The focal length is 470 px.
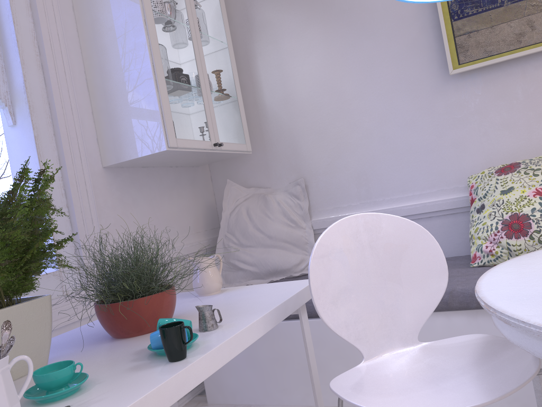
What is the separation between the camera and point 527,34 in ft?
7.30

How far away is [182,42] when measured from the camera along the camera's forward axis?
2.31 metres

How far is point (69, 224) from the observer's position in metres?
2.05

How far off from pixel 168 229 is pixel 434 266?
5.29ft

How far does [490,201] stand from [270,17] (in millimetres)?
1657

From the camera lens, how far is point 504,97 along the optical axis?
2341 mm

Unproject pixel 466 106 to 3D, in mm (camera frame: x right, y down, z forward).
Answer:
(1005, -498, 2419)

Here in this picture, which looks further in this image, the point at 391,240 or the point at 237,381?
the point at 237,381

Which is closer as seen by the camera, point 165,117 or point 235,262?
point 165,117

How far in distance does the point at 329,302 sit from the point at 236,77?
6.09 ft

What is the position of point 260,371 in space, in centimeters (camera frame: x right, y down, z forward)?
(-5, 78, 219)

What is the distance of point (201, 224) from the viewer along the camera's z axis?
2.90m

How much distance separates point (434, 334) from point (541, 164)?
2.98ft

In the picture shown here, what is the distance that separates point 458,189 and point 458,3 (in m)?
0.93

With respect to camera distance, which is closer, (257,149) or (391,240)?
(391,240)

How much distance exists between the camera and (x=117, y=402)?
2.76 ft

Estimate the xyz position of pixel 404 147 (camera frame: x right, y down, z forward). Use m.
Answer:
(0.73, -0.31, 2.56)

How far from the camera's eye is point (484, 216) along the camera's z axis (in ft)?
6.82

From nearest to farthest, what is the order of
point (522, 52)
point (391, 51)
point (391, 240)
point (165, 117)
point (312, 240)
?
point (391, 240), point (165, 117), point (522, 52), point (391, 51), point (312, 240)

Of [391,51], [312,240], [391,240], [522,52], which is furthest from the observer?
[312,240]

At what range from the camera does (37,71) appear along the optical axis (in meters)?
2.03

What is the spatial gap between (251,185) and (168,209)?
1.92 ft

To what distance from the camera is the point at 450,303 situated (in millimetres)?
1787
